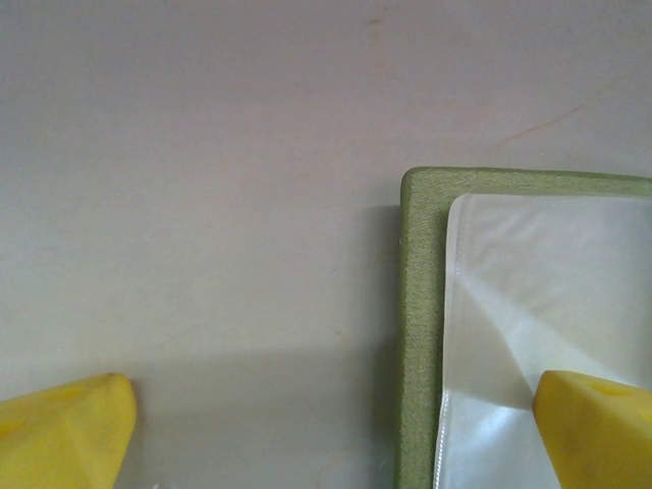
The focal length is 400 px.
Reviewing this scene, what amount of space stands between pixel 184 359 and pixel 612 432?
0.090 m

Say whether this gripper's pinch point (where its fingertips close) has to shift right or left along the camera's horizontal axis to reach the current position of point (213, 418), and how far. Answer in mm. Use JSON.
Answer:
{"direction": "left", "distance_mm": 30}

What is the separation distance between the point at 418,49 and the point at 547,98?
37 mm

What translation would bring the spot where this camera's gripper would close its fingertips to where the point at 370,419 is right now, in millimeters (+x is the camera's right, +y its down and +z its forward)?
(10, 11, 12)

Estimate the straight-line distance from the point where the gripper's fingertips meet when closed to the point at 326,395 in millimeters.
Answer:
11

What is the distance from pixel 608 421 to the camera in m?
0.070

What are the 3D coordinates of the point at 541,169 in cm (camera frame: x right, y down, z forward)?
(5.7, -2.0, 10.5)

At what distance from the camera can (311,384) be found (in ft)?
0.337

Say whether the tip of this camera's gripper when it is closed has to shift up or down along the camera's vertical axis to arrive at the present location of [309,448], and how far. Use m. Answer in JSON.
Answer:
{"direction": "down", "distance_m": 0.019}

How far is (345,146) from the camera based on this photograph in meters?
0.099

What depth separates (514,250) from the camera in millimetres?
99

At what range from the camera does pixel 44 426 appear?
0.068 m

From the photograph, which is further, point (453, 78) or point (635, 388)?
point (453, 78)

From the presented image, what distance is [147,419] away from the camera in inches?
3.89

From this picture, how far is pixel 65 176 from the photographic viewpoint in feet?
0.303

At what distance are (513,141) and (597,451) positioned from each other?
72mm

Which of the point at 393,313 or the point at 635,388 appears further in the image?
the point at 393,313

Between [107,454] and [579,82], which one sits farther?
[579,82]

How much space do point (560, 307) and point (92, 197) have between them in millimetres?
119

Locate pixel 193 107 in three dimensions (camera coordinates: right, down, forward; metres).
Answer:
(-0.032, -0.032, 0.094)

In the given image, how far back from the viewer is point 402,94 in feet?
0.327

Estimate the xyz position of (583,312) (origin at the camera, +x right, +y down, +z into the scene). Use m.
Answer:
(0.067, 0.018, 0.103)

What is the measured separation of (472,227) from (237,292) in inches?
2.33

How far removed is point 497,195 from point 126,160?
0.089 metres

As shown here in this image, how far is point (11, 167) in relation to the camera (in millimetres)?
91
